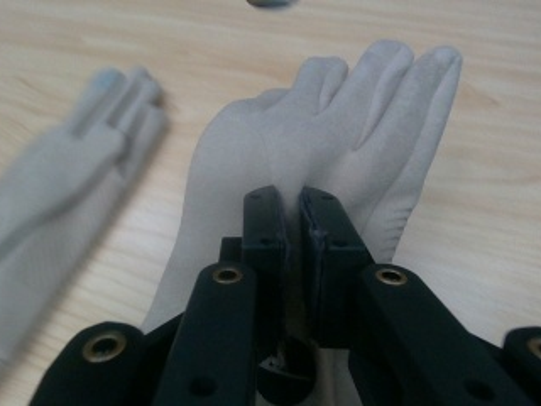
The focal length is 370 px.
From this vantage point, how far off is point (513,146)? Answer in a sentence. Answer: The distance from the camera to point (513,146) comes out to 24.0 cm.
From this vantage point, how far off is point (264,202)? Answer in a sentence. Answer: The distance from the camera to point (264,202) comes out to 9.8 cm.
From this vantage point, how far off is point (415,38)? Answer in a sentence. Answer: The distance from the camera to point (415,38) comes out to 30.3 cm.
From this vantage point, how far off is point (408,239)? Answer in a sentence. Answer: The distance from the camera to point (408,239) comes out to 20.2 cm.
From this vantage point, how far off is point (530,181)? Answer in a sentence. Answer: The distance from the camera to point (530,181) comes out to 22.5 cm.
